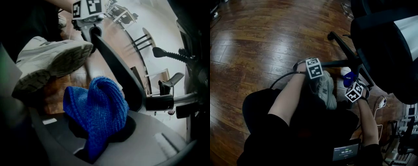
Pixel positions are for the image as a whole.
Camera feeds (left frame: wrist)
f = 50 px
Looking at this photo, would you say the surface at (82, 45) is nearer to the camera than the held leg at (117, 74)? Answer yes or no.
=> yes
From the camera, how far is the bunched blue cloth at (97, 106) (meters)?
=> 0.061 m
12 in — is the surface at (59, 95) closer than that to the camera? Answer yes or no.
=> yes
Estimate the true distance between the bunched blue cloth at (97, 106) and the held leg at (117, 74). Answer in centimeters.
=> 11.9 cm
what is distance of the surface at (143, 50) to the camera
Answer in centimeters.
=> 163.4 cm
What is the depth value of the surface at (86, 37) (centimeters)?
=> 14.0 cm
